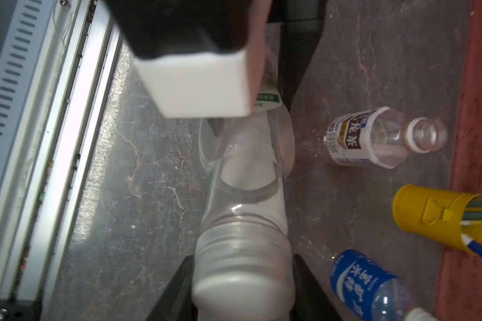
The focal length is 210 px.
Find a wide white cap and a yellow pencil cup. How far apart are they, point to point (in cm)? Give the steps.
Wide white cap: pixel (244, 290), depth ≈ 7.1 cm
Yellow pencil cup: pixel (427, 210), depth ≈ 37.4 cm
Gap across the image ≈ 33.2 cm
Depth gap = 37.4 − 7.1 = 30.3 cm
Distance = √(gap across the image² + depth gap²) = √(33.2² + 30.3²) = 44.9 cm
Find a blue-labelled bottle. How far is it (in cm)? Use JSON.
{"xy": [372, 291], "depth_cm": 23.5}
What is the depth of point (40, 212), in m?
0.292
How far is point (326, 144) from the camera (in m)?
0.286
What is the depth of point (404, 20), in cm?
46.0
